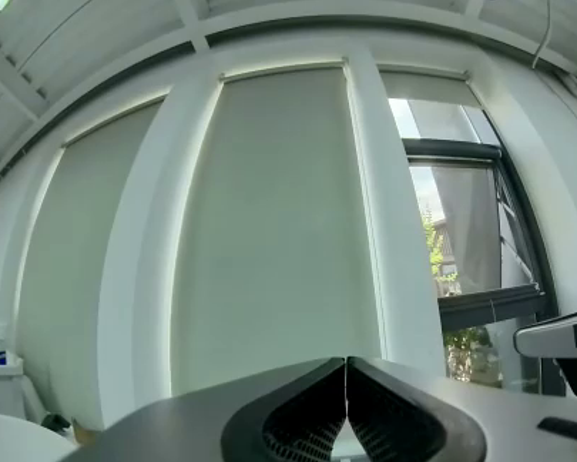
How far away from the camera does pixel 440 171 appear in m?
1.001

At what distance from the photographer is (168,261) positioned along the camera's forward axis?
0.859 m

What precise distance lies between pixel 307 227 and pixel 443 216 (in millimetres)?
736

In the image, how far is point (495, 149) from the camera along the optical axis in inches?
32.99

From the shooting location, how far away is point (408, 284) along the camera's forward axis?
0.483 meters

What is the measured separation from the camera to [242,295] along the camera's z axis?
0.778 metres

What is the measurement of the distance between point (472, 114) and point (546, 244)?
977mm

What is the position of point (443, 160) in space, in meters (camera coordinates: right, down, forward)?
(0.809, -0.411, 0.946)

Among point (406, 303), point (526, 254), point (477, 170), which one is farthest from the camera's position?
point (477, 170)

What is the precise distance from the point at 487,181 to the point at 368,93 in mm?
880

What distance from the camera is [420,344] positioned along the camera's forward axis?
417 mm

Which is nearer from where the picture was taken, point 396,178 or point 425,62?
point 396,178

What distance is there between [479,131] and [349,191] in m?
1.070

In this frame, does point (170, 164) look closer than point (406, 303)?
No

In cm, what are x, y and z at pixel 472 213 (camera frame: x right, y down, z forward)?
(97.5, -12.4, 89.3)

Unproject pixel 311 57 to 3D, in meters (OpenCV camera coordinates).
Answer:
(0.085, -1.112, 1.209)

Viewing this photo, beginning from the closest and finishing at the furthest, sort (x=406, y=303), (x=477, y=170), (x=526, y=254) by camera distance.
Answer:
(x=406, y=303) < (x=526, y=254) < (x=477, y=170)

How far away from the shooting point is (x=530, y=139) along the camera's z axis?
616 millimetres

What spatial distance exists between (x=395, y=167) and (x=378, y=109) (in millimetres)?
321

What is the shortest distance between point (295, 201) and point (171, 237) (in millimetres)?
532

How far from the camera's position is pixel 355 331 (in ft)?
2.102

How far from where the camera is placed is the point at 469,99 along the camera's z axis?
3.196ft

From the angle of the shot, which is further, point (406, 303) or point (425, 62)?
point (425, 62)
